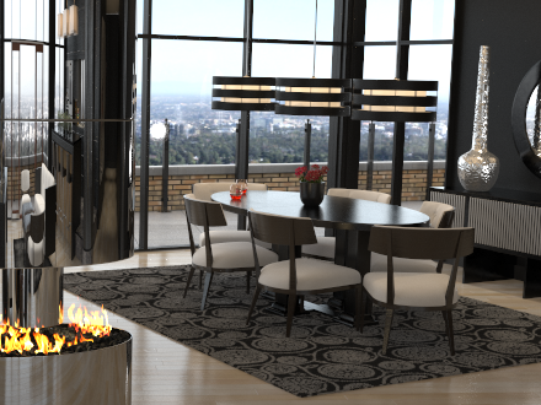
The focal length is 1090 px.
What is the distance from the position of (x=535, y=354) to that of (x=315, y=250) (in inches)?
80.1

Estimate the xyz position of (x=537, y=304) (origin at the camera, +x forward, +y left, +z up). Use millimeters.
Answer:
(8476, -2026, -786)

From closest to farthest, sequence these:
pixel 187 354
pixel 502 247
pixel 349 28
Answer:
pixel 187 354 → pixel 502 247 → pixel 349 28

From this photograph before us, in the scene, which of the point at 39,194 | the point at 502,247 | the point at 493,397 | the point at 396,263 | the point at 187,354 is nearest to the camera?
the point at 39,194

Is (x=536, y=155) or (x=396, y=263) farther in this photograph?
(x=536, y=155)

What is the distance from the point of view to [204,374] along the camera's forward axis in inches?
240

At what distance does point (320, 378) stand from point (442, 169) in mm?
4602

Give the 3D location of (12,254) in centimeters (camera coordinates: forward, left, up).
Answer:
(424, 102, -21)

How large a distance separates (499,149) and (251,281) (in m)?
2.55

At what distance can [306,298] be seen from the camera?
8260 mm

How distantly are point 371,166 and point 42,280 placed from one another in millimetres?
6991

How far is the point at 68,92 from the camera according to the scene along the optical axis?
4.25 meters

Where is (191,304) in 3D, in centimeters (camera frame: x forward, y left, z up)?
(787, 58, -75)

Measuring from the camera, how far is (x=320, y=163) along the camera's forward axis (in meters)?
11.3

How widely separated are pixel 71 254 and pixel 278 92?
143 inches

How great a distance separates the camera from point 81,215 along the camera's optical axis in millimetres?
4343

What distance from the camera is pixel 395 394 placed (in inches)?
232

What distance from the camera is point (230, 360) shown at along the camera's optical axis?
20.9 feet

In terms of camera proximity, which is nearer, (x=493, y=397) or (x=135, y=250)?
(x=493, y=397)

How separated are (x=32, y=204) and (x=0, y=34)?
67cm

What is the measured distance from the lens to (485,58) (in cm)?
924

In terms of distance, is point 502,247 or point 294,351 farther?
point 502,247

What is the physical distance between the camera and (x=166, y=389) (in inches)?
227
